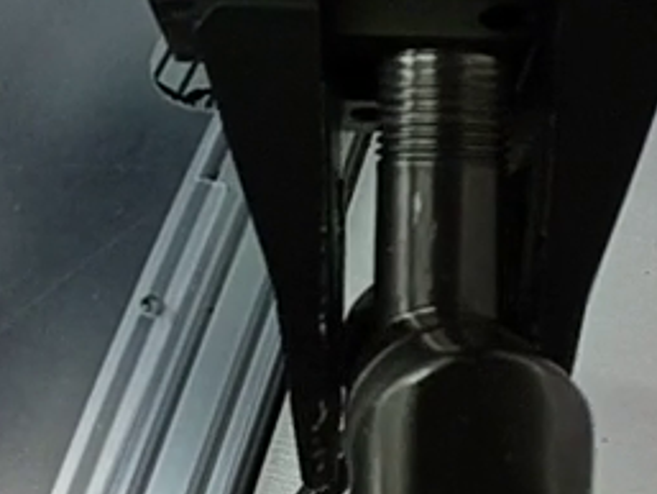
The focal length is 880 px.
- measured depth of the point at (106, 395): 17.8 in
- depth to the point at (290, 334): 5.3 in
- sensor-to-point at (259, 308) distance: 18.4 in
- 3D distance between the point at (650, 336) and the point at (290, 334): 13.7 in
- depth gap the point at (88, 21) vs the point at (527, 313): 18.7 in
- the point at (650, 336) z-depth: 17.1 in
